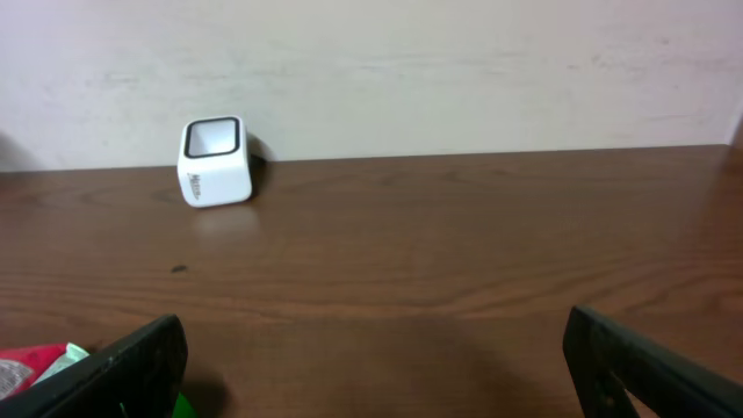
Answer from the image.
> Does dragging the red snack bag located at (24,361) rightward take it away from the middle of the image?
no
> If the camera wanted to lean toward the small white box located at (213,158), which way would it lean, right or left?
left
